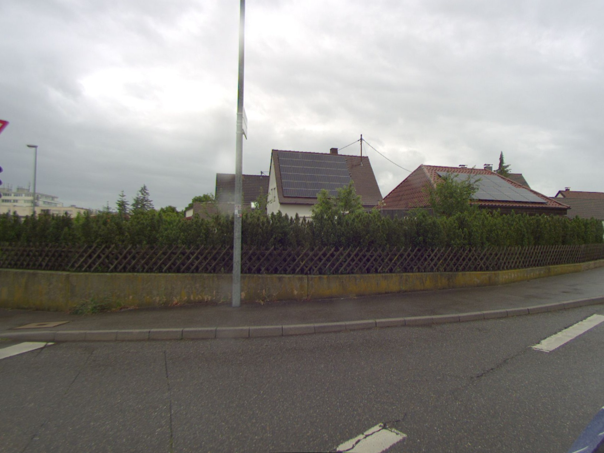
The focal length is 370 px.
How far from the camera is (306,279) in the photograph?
7.75 meters

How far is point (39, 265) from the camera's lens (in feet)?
28.5

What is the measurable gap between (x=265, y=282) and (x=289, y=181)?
24.1 meters

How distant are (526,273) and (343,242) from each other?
5.34 metres

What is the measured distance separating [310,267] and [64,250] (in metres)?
5.23

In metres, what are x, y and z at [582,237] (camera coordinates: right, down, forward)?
(9.91, 0.38, 12.94)

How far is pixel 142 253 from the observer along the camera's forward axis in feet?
26.1

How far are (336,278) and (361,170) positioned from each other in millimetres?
27592

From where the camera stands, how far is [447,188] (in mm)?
14367

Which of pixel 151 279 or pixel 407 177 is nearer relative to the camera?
pixel 151 279

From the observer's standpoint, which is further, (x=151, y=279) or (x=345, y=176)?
(x=345, y=176)

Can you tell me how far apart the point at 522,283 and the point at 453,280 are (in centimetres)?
222

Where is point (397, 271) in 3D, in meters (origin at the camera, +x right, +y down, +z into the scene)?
(2.16, 0.98, 8.37)

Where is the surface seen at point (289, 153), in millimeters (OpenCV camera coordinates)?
(-1115, -6288, 33627)

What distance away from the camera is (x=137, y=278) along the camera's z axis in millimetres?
7881

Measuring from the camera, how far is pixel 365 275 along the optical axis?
26.7ft

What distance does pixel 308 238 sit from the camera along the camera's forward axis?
27.0ft

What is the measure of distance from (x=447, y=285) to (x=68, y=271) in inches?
329

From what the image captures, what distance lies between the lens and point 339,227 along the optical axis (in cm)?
820

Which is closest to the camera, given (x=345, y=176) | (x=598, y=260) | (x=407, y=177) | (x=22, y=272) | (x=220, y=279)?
(x=220, y=279)

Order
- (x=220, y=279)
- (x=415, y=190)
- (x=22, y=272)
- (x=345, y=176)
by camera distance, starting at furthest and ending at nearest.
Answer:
1. (x=345, y=176)
2. (x=415, y=190)
3. (x=22, y=272)
4. (x=220, y=279)

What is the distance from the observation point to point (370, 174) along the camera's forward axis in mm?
34237
